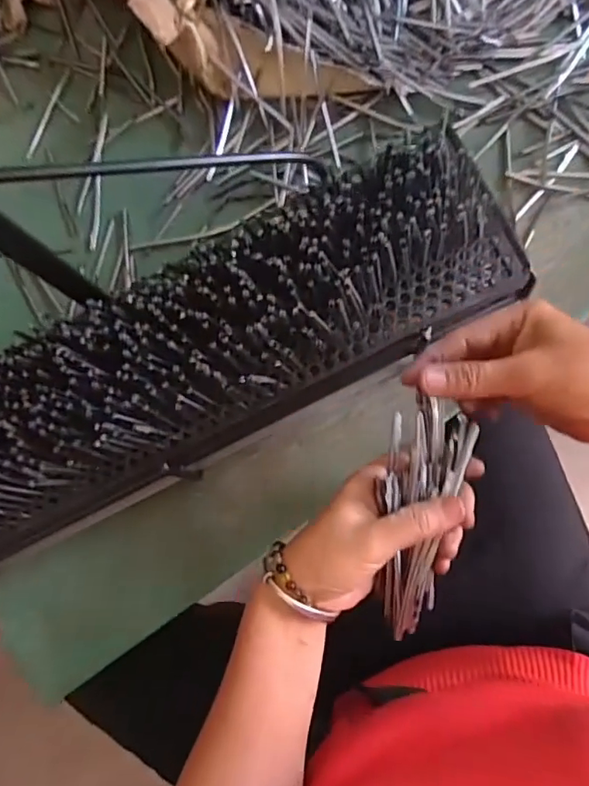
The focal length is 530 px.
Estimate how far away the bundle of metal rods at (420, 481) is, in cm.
32.9
